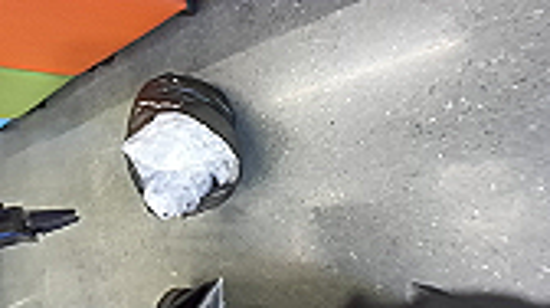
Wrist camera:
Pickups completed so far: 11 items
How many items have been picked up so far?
So far, 11 items have been picked up.
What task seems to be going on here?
The gripper may be about to pick up an item lying on the floor, though it isn't holding anything yet.
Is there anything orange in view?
Yes, there is an orange area in the top left corner.
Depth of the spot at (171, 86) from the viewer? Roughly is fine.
Maybe 64 cm.
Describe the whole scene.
A dark, rounded item with crumpled white material in it or on it sits on a speckled grey floor. A colourful surface with orange and green sections is in the top left corner. Dark parts, some of them probably the gripper's, show at the left and bottom edges.
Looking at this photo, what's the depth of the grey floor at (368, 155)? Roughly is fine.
It's roughly 58 cm from the lens.
